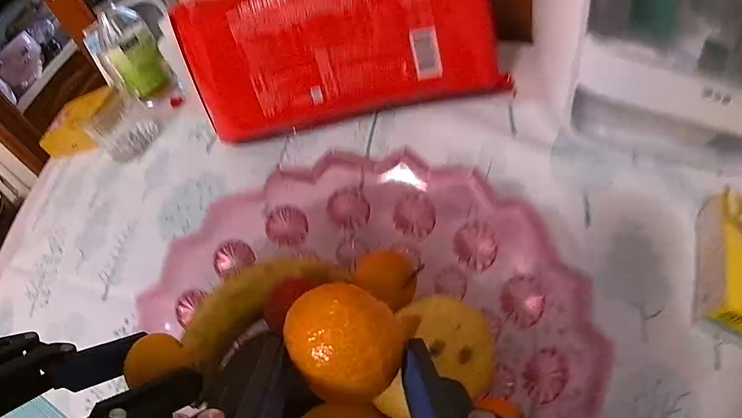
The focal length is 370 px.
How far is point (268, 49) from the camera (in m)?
0.273
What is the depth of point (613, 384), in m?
0.181
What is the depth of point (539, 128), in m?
0.285
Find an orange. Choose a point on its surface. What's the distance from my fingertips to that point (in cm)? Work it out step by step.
Where the fingertips would meet: at (347, 353), depth: about 12.9 cm
Orange: at (341, 336), depth: about 10.4 cm
Forward = object depth - fingertip depth = 10.4 - 12.9 = -2.5 cm
Right of the fingertips: about -0.2 cm
Down from the fingertips: about -1.2 cm
Straight-line distance = sqrt(forward^2 + right^2 + down^2) = sqrt((-2.5)^2 + (-0.2)^2 + (-1.2)^2) = 2.8 cm
